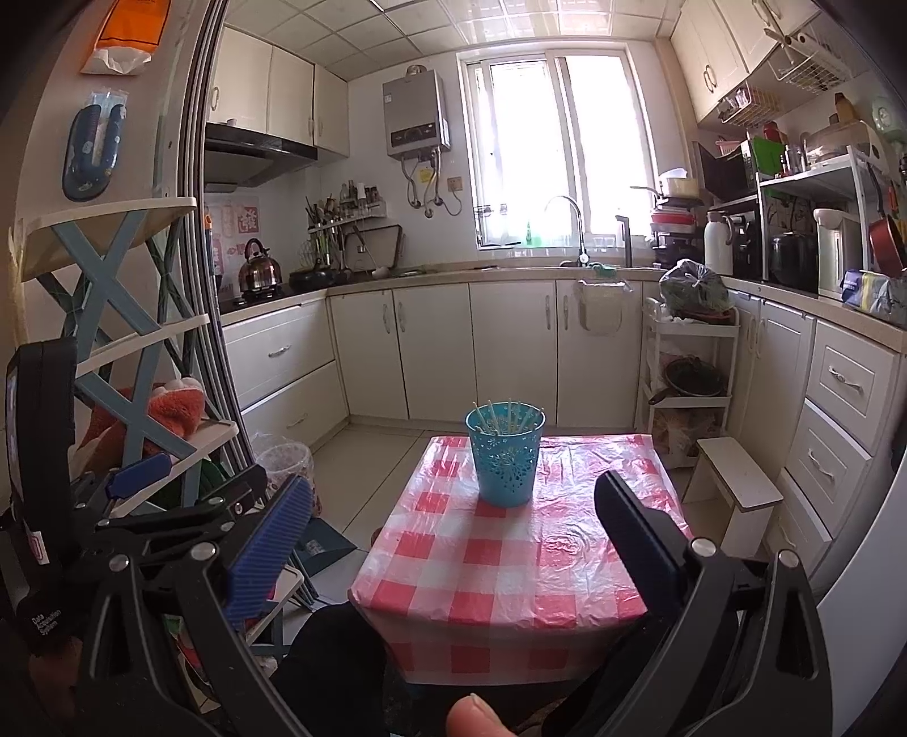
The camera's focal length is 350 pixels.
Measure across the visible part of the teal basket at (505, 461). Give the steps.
Real span: about 19.5 cm
Opposite edges: (505, 402), (505, 507)
Apparent span = 507 - 402 = 105 px
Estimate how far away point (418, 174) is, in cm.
186.1
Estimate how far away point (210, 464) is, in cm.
46.8
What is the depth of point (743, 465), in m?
0.783
